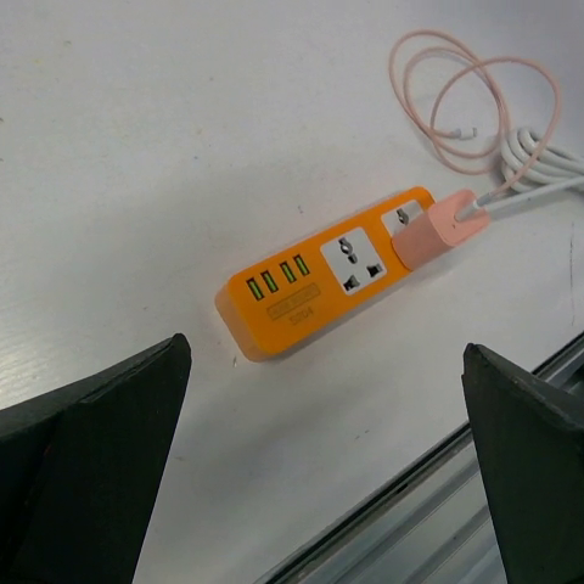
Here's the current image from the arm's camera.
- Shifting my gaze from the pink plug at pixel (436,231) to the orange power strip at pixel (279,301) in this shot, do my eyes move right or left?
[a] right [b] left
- b
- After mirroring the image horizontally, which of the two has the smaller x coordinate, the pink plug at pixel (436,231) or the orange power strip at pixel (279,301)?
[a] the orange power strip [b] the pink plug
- b
